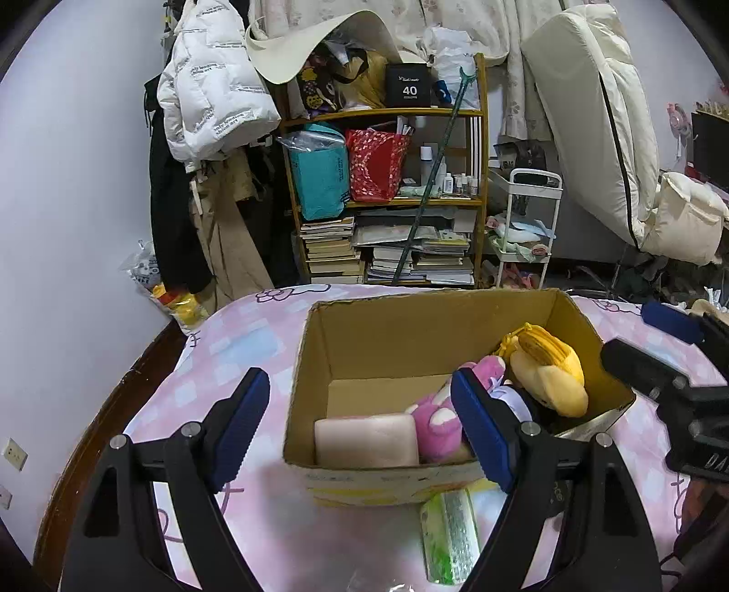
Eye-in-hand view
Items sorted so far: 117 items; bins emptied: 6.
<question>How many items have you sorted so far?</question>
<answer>I have sorted 117 items so far.</answer>
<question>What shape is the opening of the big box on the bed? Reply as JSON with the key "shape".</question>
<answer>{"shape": "rectangular"}</answer>
<question>Any idea how far the pale cushion at [365, 440] is from the pink bedspread at [219, 346]? (Unit: millimetres)</question>
<answer>About 300 millimetres</answer>
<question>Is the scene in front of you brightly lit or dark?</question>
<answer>Brightly lit</answer>
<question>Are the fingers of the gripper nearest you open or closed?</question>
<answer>Open</answer>
